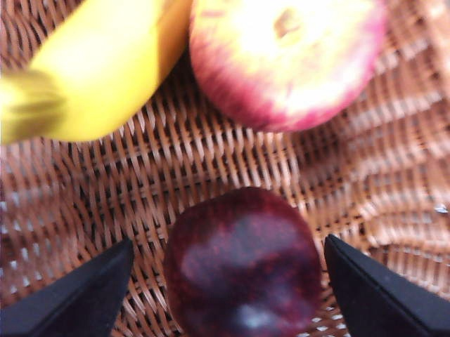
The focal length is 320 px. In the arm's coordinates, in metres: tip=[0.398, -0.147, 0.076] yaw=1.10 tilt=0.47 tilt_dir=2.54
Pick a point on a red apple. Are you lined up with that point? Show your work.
Red apple: at (280, 64)
Going straight down, the gripper lands at: (232, 245)
Offset right in the picture ≈ 0.013 m
Offset up in the picture ≈ 0.060 m
Picture right, in the arm's axes = (cos(yaw), sin(yaw)) = (cos(1.10), sin(1.10)) = (0.454, 0.891)
Picture up, in the arm's axes = (-sin(yaw), cos(yaw)) = (-0.891, 0.454)
Move = offset right × picture right + offset up × picture up = 0.013 × (0.454, 0.891) + 0.060 × (-0.891, 0.454) = (-0.048, 0.039) m
Goal = tip + move = (0.398, -0.147) + (-0.048, 0.039) = (0.350, -0.108) m
Length of the move = √((-0.048)² + 0.039²) = 0.062 m
Lined up (within 0.02 m)? 0.062 ≥ 0.02, so no
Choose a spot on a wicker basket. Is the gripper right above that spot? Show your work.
Wicker basket: at (366, 175)
Going straight down, the gripper lands at: (232, 245)
Offset right in the picture ≈ 0.066 m
Offset up in the picture ≈ 0.029 m
Picture right, in the arm's axes = (cos(yaw), sin(yaw)) = (cos(1.10), sin(1.10)) = (0.454, 0.891)
Picture up, in the arm's axes = (-sin(yaw), cos(yaw)) = (-0.891, 0.454)
Move = offset right × picture right + offset up × picture up = 0.066 × (0.454, 0.891) + 0.029 × (-0.891, 0.454) = (0.004, 0.072) m
Goal = tip + move = (0.398, -0.147) + (0.004, 0.072) = (0.402, -0.075) m
Length of the move = √(0.004² + 0.072²) = 0.072 m
Lined up (within 0.02 m)? 0.072 ≥ 0.02, so no
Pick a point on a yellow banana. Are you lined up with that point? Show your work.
Yellow banana: at (95, 70)
Going straight down, the gripper lands at: (232, 245)
Offset right in the picture ≈ -0.043 m
Offset up in the picture ≈ 0.056 m
Picture right, in the arm's axes = (cos(yaw), sin(yaw)) = (cos(1.10), sin(1.10)) = (0.454, 0.891)
Picture up, in the arm's axes = (-sin(yaw), cos(yaw)) = (-0.891, 0.454)
Move = offset right × picture right + offset up × picture up = -0.043 × (0.454, 0.891) + 0.056 × (-0.891, 0.454) = (-0.069, -0.013) m
Goal = tip + move = (0.398, -0.147) + (-0.069, -0.013) = (0.329, -0.160) m
Length of the move = √((-0.069)² + (-0.013)²) = 0.070 m
Lined up (within 0.02 m)? 0.070 ≥ 0.02, so no
